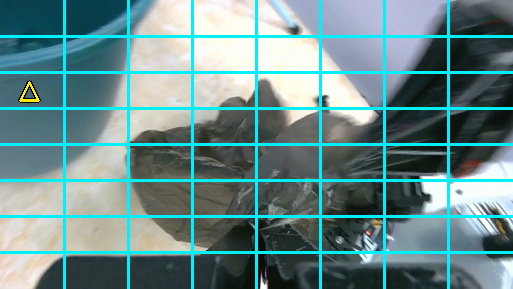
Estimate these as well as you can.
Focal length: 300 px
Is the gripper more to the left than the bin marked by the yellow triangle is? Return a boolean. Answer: false
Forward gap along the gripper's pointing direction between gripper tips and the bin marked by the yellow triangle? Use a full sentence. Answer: The axial distance from the jaws to the bin marked by the yellow triangle is 5.4cm.
